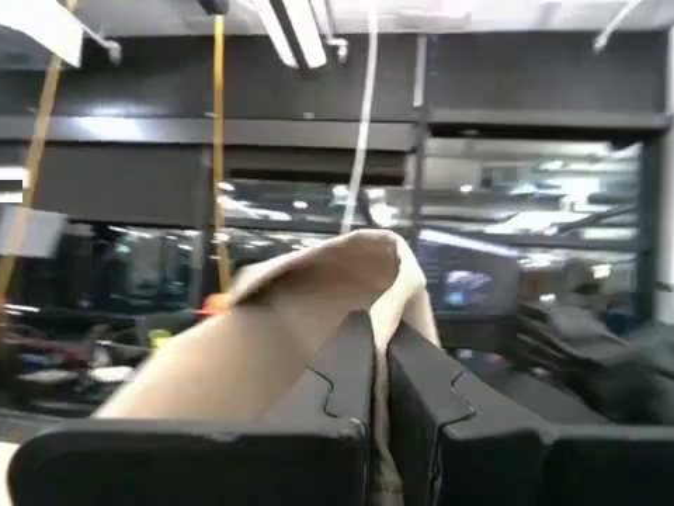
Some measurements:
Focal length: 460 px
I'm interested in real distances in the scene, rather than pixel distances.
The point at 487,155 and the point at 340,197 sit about one hundred seventeen centimetres from each other.
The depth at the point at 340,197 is three hundred fifty-seven centimetres.
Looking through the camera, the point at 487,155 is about three hundred fifty-three centimetres away.
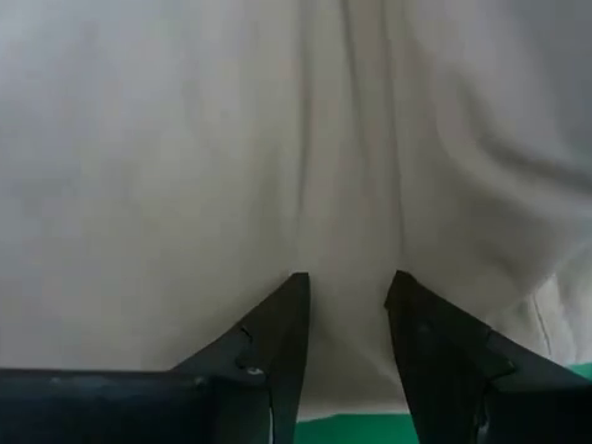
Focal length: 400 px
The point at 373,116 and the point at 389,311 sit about six centimetres from each other.
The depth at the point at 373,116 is twelve centimetres.
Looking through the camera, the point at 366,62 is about twelve centimetres away.
